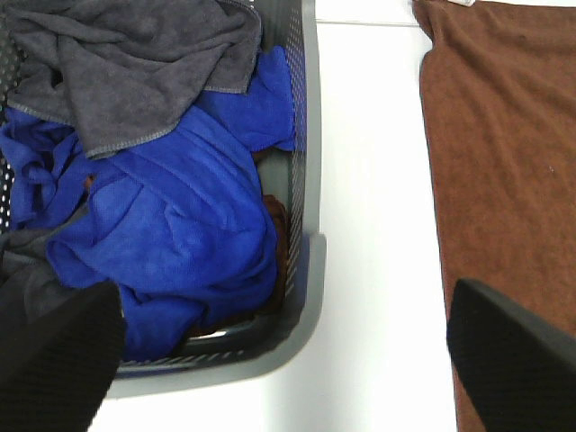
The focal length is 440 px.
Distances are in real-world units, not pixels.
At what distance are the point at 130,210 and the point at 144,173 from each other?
1.32 inches

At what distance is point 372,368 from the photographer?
1.369ft

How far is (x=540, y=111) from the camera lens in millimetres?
520

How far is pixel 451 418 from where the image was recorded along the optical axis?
407mm

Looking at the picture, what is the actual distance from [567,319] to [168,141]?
16.62 inches

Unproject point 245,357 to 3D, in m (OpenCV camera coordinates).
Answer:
(-0.023, 0.092, 0.253)

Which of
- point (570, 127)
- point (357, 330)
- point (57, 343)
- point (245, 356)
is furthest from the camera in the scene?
point (570, 127)

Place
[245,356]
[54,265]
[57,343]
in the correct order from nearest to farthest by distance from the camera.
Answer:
[57,343] → [245,356] → [54,265]

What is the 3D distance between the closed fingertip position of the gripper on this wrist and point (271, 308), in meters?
0.273

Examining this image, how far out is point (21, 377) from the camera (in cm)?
7.6

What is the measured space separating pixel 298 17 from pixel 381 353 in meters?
0.310

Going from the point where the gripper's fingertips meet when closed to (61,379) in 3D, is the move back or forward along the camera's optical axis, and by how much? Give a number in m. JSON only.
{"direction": "back", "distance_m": 0.031}

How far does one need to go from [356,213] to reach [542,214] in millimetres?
200

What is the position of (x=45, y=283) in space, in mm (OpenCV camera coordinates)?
(-186, 68, 346)

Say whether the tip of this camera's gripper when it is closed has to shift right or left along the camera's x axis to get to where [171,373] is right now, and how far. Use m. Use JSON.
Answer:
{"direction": "left", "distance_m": 0.059}

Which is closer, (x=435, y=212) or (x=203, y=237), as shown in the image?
(x=203, y=237)

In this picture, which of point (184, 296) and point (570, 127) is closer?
point (184, 296)

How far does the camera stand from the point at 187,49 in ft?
1.410

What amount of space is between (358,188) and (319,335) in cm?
15.7

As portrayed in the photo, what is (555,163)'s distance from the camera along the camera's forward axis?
0.501 meters

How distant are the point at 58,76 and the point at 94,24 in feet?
0.211

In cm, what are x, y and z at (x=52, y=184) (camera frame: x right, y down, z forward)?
(-20.4, -1.1, 39.1)

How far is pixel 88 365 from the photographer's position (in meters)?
0.101

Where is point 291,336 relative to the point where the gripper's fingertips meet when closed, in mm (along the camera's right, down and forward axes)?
(3, 43, 116)

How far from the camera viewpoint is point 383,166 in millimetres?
486

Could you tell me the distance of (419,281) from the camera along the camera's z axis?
44.7 centimetres
